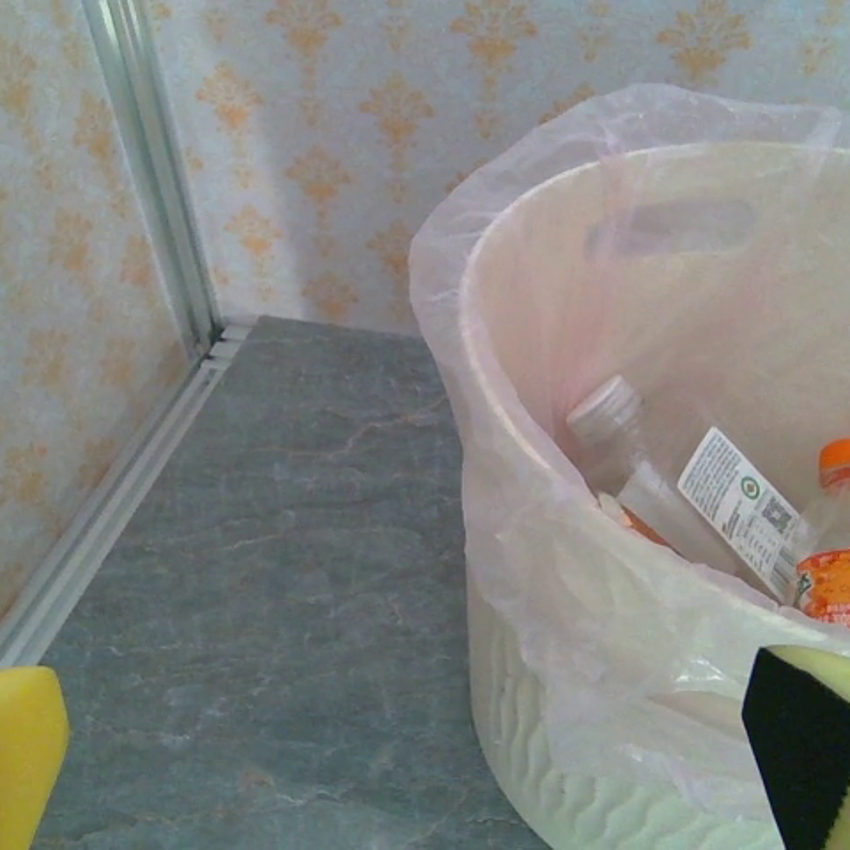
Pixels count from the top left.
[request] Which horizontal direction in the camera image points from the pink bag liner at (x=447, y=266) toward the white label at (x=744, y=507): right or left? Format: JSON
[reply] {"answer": "right"}
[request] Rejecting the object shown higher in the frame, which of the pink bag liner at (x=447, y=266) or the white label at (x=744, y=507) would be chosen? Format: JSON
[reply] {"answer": "the white label"}
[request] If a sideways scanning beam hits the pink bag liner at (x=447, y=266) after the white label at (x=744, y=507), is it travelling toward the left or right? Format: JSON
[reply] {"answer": "left"}
